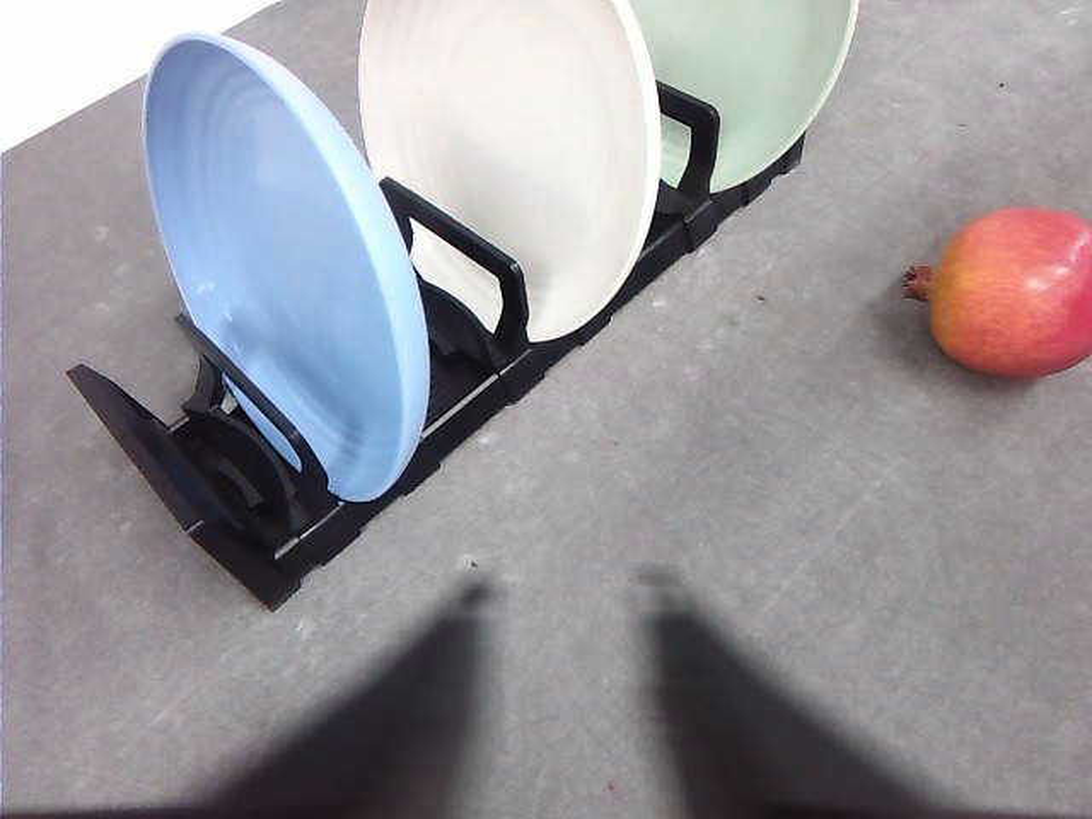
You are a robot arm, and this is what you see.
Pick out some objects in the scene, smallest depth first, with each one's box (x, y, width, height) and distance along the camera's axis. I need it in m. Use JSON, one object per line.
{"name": "red pomegranate", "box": [904, 208, 188, 169], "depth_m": 0.344}
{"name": "blue plate", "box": [145, 34, 283, 468], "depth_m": 0.359}
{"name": "black dish rack", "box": [68, 84, 736, 525], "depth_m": 0.366}
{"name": "white plate", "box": [360, 0, 300, 341], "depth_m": 0.386}
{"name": "green plate", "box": [631, 0, 227, 191], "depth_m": 0.428}

